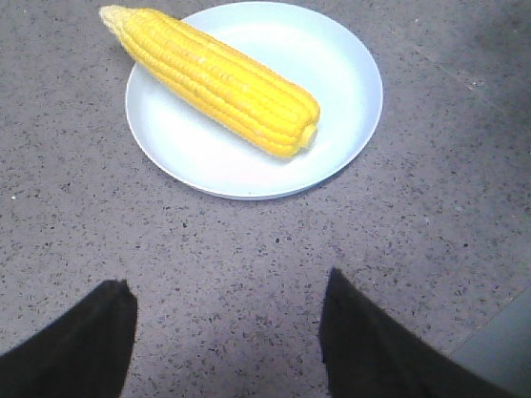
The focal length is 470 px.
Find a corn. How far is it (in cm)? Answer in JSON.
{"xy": [237, 91], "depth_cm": 29.9}
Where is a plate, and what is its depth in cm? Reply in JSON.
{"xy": [292, 38], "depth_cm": 37.9}
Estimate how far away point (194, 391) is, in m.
0.258
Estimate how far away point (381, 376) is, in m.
0.087
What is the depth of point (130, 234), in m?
0.308
